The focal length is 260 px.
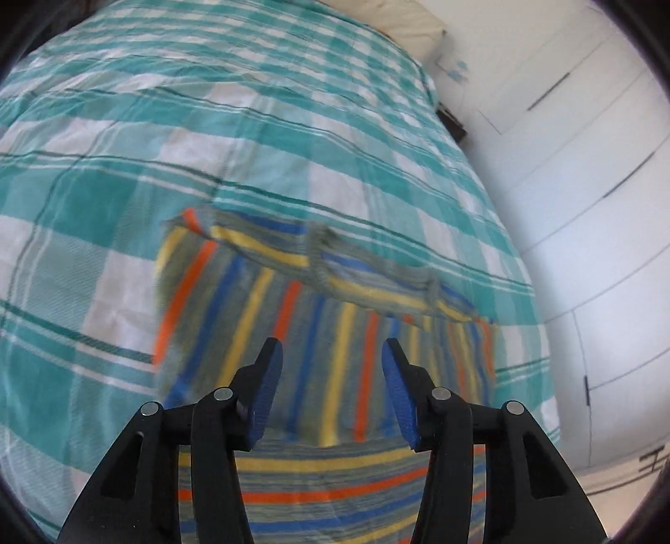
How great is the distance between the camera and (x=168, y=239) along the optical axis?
17.2 cm

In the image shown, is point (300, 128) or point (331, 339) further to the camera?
point (300, 128)

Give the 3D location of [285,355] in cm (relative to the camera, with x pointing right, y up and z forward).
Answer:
(-3.4, -5.7, 18.2)

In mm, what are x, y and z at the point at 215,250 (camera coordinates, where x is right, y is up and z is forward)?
(-91, 21, 186)

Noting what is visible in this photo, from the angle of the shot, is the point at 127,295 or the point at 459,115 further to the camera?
the point at 459,115

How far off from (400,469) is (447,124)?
1656 mm

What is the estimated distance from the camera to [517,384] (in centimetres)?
32.6

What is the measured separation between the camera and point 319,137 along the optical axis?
334 mm

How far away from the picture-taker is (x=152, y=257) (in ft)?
0.54

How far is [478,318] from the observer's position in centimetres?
33.2

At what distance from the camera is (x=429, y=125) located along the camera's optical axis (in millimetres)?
732

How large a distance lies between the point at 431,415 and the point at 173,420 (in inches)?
3.26

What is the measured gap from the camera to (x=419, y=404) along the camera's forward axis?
0.07 metres

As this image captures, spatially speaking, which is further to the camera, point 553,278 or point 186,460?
point 553,278

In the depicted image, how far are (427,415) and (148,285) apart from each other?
0.628 feet

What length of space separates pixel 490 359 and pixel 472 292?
10.9 centimetres

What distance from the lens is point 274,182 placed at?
0.824 feet

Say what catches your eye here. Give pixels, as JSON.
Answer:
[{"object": "folded band", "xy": [318, 259]}]
